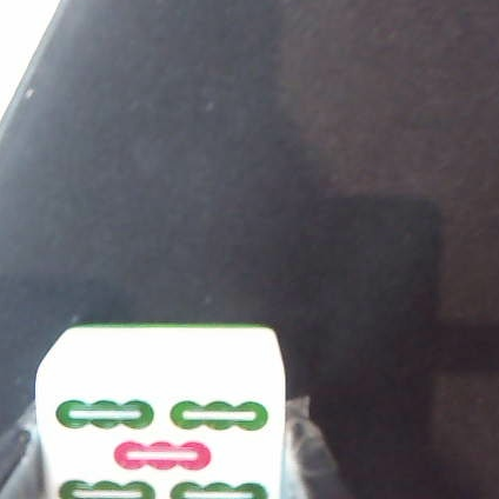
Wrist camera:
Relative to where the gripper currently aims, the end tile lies 0.000 meters left and 0.003 meters up.
